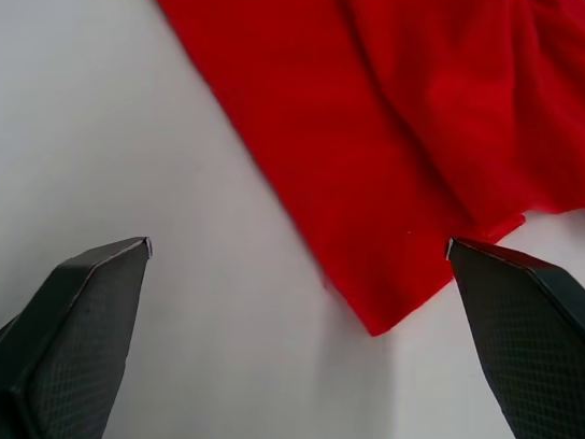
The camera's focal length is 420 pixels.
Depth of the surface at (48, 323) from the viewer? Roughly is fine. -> The surface at (48, 323) sits 60 millimetres from the camera.
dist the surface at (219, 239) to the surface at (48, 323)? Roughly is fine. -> Measured in 3D, the distance from the surface at (219, 239) to the surface at (48, 323) is 58 millimetres.
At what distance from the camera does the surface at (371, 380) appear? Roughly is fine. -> The distance between the lens and the surface at (371, 380) is 113 millimetres.
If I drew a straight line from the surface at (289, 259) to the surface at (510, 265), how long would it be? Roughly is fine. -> The real-world distance between the surface at (289, 259) and the surface at (510, 265) is approximately 58 millimetres.
